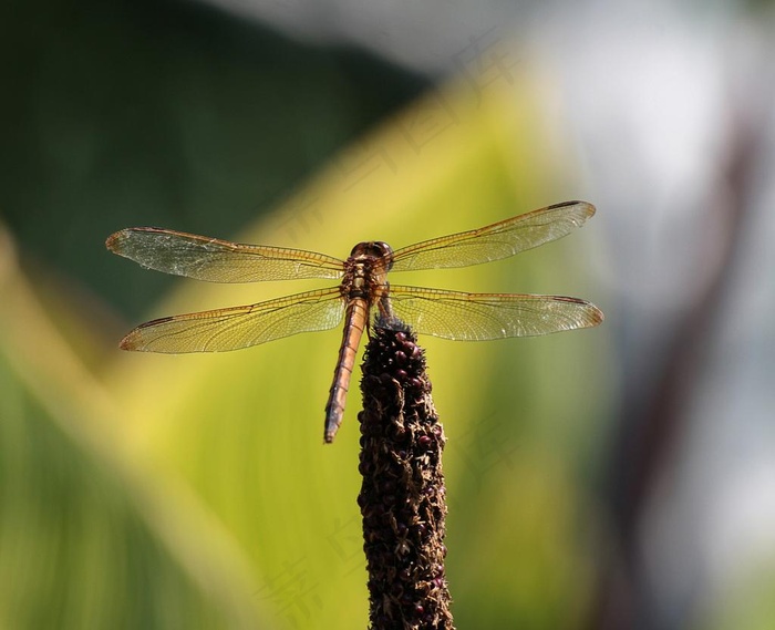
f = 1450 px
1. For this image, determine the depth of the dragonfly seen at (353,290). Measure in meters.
about 0.21 m
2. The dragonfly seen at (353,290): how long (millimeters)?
about 70 mm
